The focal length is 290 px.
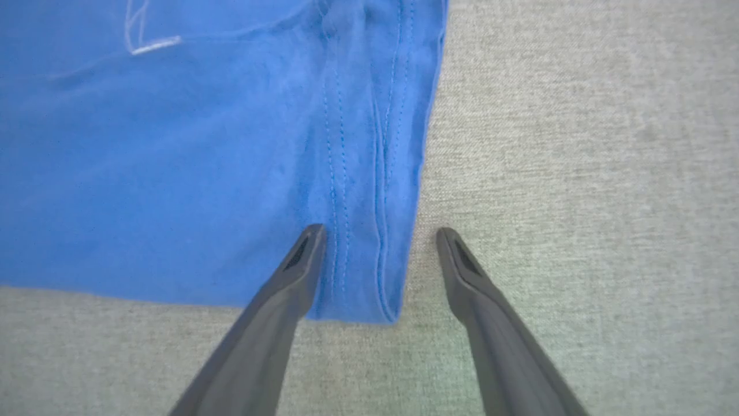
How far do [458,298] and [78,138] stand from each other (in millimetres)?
148

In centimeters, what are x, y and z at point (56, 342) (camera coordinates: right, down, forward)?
(-11.8, 5.2, 10.1)

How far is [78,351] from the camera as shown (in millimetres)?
101

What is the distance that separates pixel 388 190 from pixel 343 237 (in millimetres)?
22

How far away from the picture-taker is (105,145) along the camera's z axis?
105 mm

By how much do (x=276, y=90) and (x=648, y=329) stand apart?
150mm

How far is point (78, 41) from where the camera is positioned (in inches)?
4.28

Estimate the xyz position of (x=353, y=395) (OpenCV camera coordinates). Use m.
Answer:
(-0.005, 0.063, 0.095)

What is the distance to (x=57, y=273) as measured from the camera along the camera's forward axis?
10.1cm

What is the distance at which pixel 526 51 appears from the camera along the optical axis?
4.03 inches

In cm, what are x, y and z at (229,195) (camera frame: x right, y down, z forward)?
(-4.9, -0.4, 10.1)

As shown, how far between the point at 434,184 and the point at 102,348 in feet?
0.442

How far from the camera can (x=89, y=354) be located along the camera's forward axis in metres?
0.100

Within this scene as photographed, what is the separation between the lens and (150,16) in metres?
0.106

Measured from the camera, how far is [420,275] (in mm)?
97

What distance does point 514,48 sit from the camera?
103mm

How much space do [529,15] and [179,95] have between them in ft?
0.440
